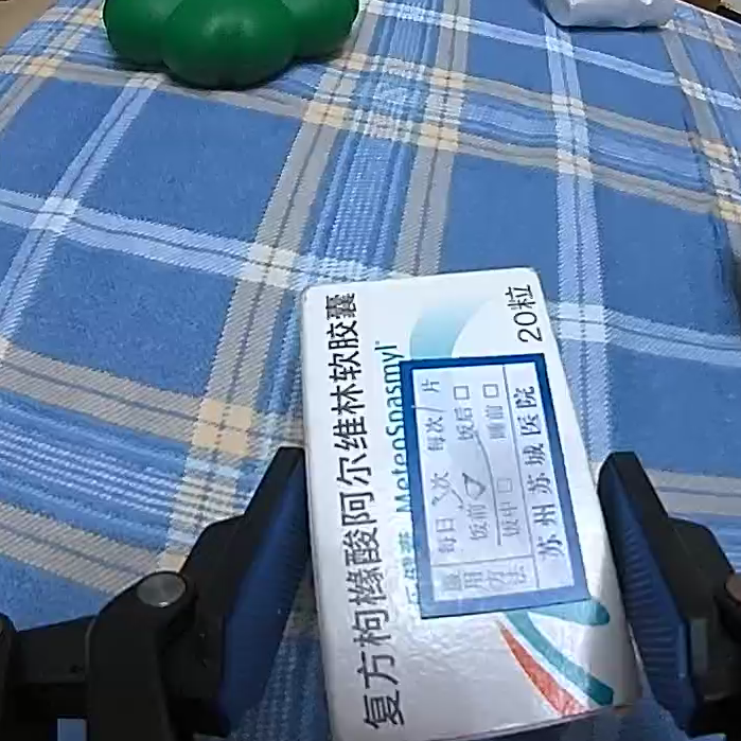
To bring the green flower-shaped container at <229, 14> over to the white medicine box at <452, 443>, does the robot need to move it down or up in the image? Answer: Down
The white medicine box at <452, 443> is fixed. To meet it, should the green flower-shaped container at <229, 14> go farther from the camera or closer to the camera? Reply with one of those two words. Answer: Closer
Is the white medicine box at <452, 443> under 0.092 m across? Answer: Yes
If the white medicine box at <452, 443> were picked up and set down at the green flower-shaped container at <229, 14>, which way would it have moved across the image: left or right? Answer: Left
